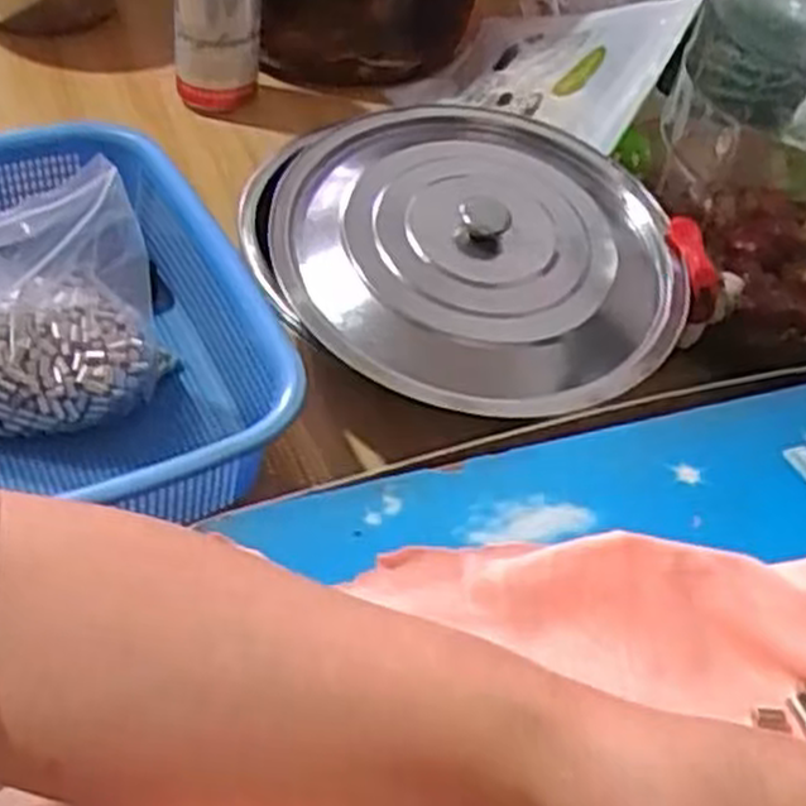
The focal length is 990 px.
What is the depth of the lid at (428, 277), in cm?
53.9
